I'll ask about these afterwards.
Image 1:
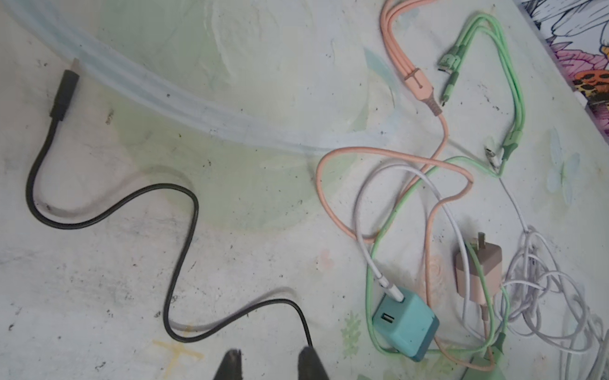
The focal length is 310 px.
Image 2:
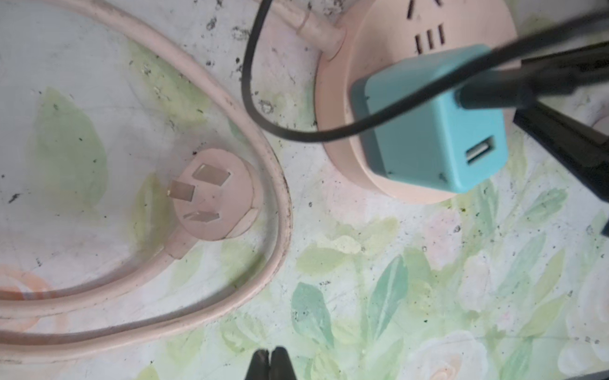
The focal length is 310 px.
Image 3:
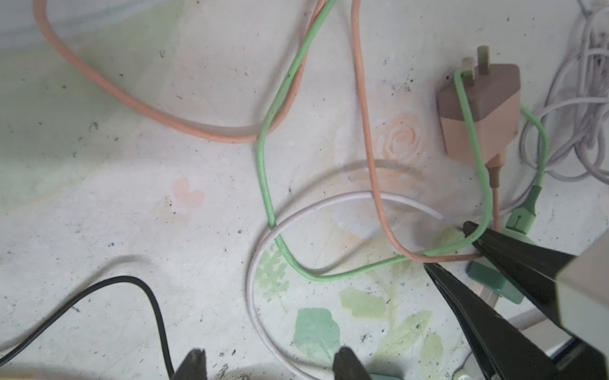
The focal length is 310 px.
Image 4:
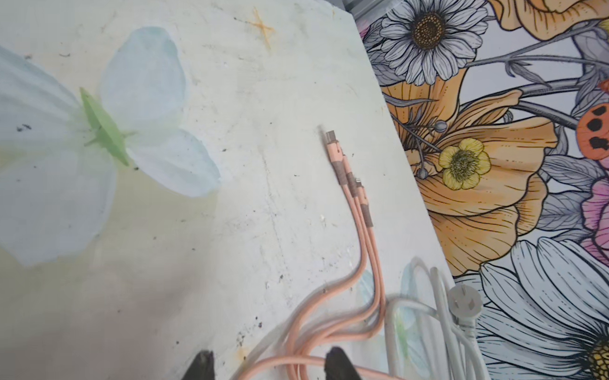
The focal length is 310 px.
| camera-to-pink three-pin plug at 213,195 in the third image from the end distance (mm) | 119 |
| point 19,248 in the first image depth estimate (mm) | 137 |
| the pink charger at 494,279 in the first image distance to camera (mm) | 333 |
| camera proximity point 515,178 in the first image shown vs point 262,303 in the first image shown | point 262,303 in the first image shown |
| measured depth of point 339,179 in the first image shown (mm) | 251 |
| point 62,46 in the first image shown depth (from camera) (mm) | 145 |
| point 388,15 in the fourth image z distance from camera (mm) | 445 |
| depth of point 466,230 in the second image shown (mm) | 220 |
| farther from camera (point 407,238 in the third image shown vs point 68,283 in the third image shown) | point 407,238 in the third image shown |
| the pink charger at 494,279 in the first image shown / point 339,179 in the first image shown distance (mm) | 202 |
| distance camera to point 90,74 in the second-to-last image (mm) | 115 |
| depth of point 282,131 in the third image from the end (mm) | 154 |
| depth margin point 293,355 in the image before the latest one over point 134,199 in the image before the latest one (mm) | 66 |
